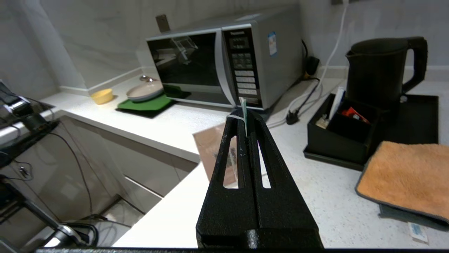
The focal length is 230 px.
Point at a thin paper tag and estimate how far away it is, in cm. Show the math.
Position in the image: (272, 36)
Edge pixels: (271, 32), (273, 55)
Apparent size = sqrt((273 - 271)^2 + (55 - 32)^2) = 23 px
Actual size: about 6.3 cm
Depth = focal length * actual size / apparent size = 230 * 6.3 / 23 = 63.0 cm
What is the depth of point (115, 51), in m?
1.390
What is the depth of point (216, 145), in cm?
44.1
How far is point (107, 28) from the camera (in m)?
1.327
